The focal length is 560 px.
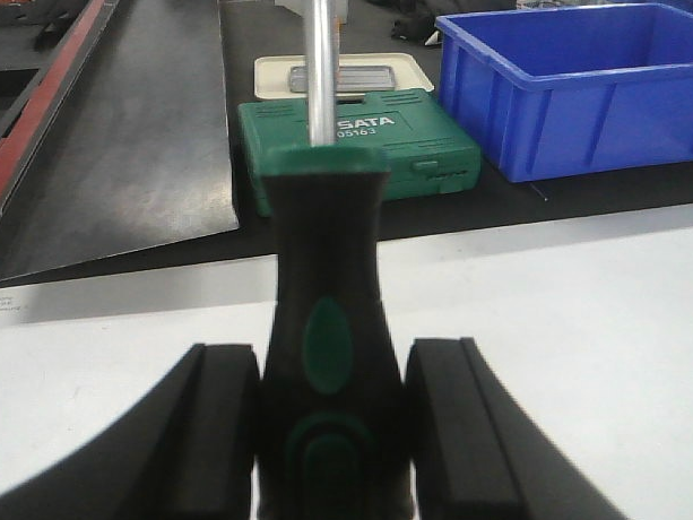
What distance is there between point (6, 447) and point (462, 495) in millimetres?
608

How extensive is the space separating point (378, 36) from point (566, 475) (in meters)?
1.58

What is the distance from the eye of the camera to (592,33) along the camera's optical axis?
1.09 meters

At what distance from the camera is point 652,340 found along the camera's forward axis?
0.67 meters

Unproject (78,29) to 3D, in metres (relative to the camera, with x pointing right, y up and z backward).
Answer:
(-0.758, 0.652, -1.551)

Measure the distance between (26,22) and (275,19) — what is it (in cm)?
95.1

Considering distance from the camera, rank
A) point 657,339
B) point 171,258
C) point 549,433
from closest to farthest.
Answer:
point 549,433, point 657,339, point 171,258

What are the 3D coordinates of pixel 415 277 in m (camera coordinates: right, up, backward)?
(0.093, -0.024, -0.758)

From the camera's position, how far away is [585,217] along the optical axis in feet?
2.88

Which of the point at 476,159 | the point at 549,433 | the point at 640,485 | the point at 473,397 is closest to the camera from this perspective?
the point at 473,397

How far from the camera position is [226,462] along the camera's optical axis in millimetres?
83

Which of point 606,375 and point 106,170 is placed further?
point 106,170

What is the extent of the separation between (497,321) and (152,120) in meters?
0.70

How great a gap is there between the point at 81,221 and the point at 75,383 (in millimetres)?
245

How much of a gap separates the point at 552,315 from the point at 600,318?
0.06m

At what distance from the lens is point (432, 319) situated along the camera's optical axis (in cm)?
69.4

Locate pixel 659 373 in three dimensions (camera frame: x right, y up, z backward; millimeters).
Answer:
(342, -124, -629)

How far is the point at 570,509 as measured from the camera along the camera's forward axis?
0.07 metres

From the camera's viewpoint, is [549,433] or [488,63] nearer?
[549,433]

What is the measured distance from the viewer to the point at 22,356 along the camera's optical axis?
2.097 ft

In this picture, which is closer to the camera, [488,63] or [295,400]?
[295,400]

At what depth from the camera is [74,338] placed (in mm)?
662

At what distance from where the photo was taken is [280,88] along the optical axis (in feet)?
3.85
